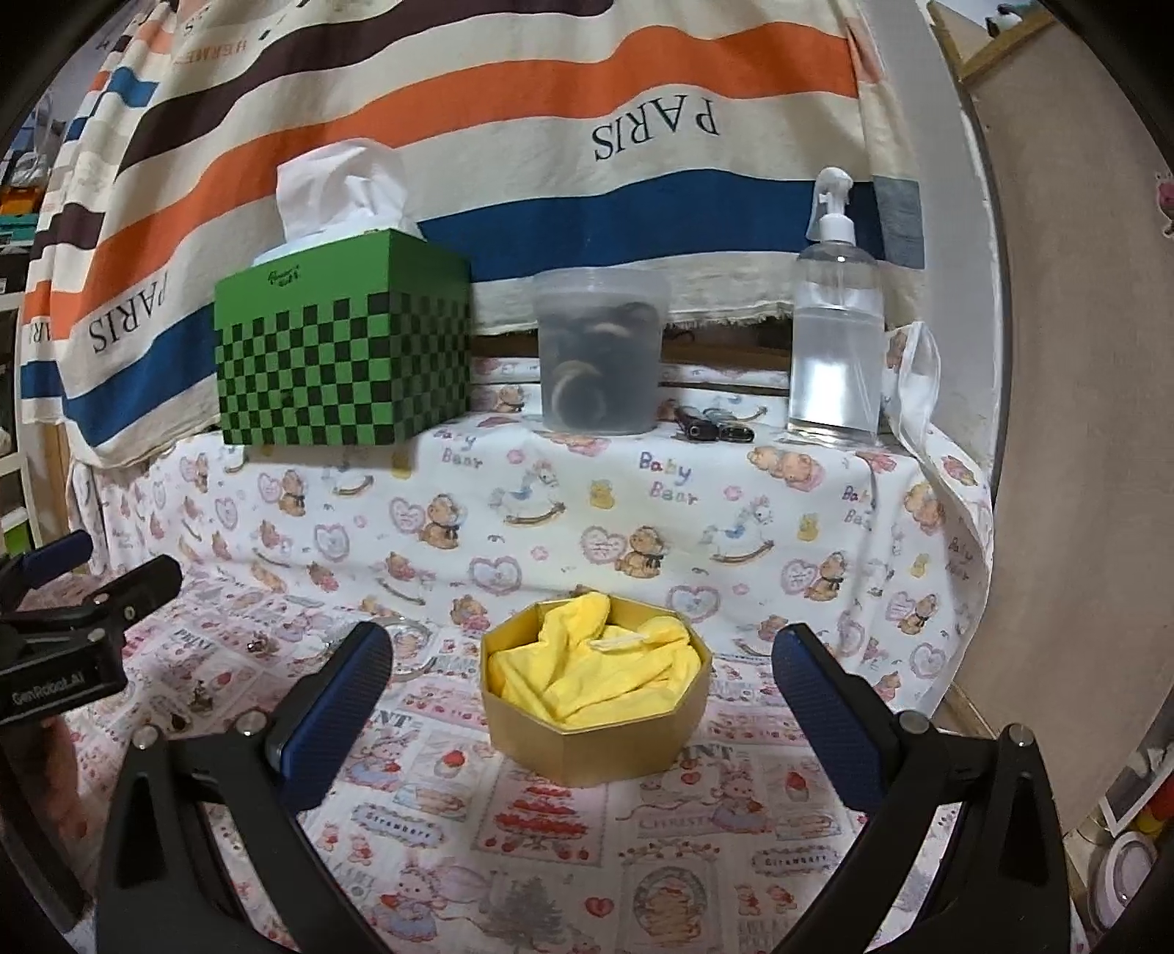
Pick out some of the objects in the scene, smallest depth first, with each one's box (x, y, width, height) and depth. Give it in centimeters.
green checkered tissue box: [214, 231, 256, 214], 23.0 cm
yellow cloth: [488, 592, 213, 137], 24.8 cm
translucent plastic container: [533, 268, 137, 167], 25.7 cm
white tissue: [254, 139, 168, 126], 25.9 cm
clear spray bottle: [787, 167, 99, 277], 26.4 cm
black key fob: [718, 423, 37, 20], 26.7 cm

